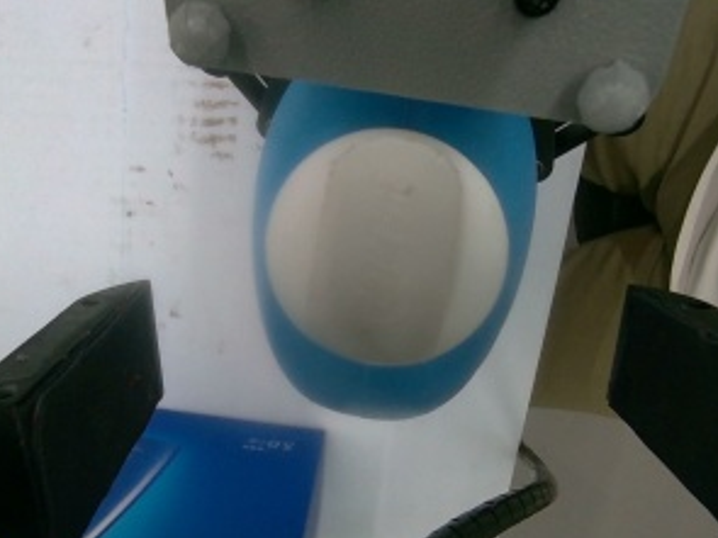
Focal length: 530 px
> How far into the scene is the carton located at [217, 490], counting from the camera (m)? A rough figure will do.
Approx. 0.31 meters
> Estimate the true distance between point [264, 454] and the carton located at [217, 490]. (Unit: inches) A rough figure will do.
Approx. 2 inches
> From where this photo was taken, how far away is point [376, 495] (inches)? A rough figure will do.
Approx. 16 inches
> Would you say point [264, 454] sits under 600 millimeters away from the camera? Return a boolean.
True
